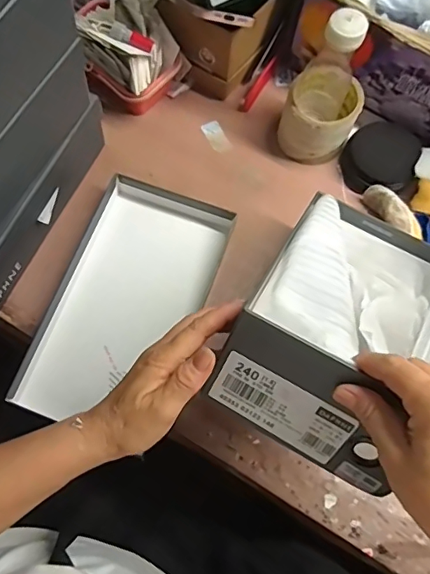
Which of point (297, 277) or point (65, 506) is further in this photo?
point (65, 506)

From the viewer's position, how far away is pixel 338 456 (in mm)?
381

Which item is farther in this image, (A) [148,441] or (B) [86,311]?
(B) [86,311]

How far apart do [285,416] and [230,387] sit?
4.4cm

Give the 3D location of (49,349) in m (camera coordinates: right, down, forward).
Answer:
(-0.194, 0.074, 0.579)

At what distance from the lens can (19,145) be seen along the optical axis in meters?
0.50

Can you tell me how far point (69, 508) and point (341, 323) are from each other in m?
0.32

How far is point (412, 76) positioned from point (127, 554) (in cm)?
61.6

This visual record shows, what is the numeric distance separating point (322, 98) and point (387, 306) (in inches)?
12.20

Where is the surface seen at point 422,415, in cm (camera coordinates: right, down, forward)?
(11.6, 7.3, 30.2)

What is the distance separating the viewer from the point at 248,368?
0.38 meters

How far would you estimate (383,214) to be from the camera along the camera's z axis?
2.144ft

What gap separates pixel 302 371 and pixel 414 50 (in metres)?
0.43

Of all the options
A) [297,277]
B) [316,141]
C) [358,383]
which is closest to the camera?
[358,383]

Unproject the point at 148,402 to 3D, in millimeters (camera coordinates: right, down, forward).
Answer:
(-48, 83, 361)

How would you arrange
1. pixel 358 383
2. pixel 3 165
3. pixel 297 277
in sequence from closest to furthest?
pixel 358 383, pixel 297 277, pixel 3 165

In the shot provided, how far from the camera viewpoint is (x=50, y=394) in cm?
56.3

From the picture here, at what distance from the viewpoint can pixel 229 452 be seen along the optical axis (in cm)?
56.1

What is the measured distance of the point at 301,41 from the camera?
692 mm

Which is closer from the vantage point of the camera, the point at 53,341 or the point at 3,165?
the point at 3,165

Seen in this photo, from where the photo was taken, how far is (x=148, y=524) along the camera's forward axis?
514 millimetres

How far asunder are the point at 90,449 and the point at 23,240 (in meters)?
0.31

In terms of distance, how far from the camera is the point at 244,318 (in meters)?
0.36
